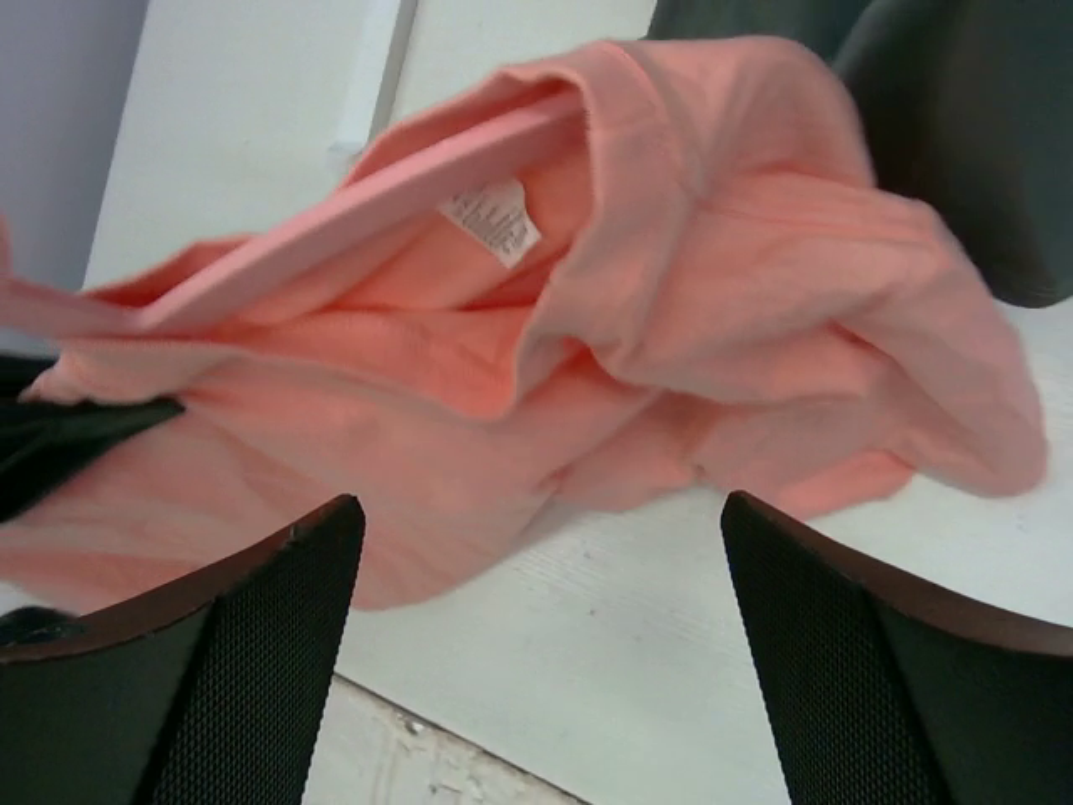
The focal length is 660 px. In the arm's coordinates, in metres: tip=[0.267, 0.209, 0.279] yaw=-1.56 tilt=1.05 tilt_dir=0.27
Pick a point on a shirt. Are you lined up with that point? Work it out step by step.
Shirt: pixel (671, 302)
Where the gripper would land if lowered vertically: (731, 490)
Gap right in the image ≈ 0.012 m (measured parallel to the ground, though from here the point appears left of the landing spot)
Gap up in the image ≈ 0.063 m
Image right, in the arm's axes = (cos(yaw), sin(yaw)) = (cos(-1.56), sin(-1.56)) = (0.011, -1.000)
Image up, in the arm's axes = (-sin(yaw), cos(yaw)) = (1.000, 0.011)
Move = gap right × image right + gap up × image up = 0.012 × (0.011, -1.000) + 0.063 × (1.000, 0.011) = (0.063, -0.011) m
Target = tip + move = (0.267, 0.209) + (0.063, -0.011) = (0.330, 0.198) m
Distance to move = √(0.063² + (-0.011)²) = 0.064 m
Lined up (within 0.02 m)? 0.064 ≥ 0.02, so no
